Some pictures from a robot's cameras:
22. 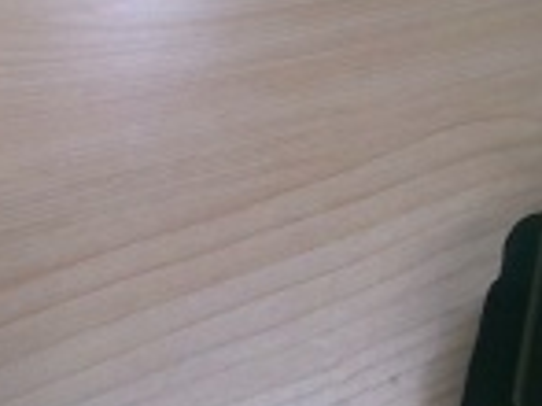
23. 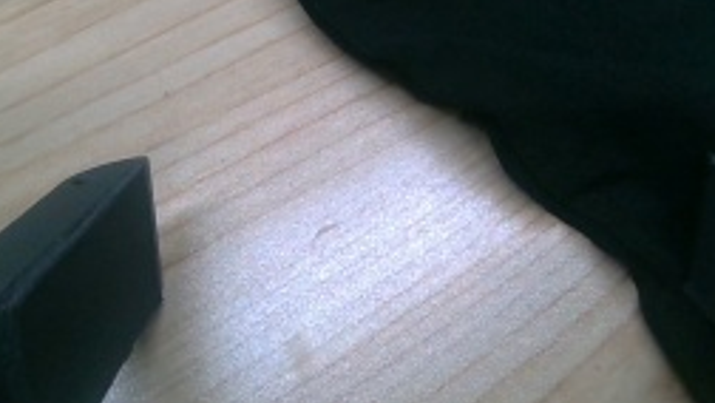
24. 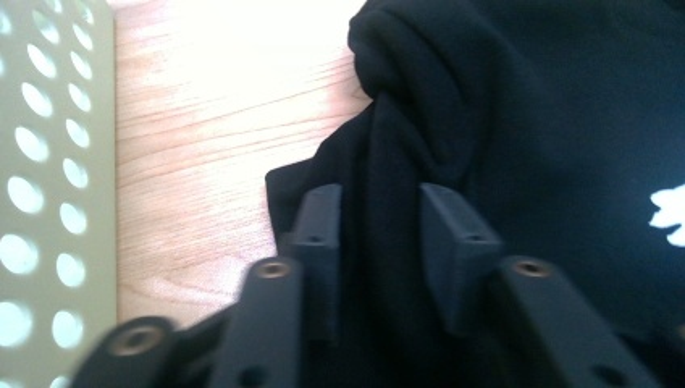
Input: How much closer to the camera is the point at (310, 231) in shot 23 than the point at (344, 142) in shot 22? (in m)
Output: 0.175 m
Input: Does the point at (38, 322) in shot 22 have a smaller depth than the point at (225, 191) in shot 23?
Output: no
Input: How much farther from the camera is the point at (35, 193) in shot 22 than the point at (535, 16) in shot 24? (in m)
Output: 0.110 m
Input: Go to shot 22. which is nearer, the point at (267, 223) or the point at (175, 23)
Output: the point at (267, 223)
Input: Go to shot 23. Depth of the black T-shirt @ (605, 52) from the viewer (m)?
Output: 0.099 m
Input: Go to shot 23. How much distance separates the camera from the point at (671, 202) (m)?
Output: 0.093 m
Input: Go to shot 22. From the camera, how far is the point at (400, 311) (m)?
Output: 0.242 m
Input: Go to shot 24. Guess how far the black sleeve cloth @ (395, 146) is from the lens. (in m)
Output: 0.102 m
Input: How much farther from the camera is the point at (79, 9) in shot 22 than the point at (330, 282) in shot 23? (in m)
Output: 0.190 m
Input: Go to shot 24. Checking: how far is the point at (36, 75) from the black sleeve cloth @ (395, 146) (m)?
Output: 0.103 m
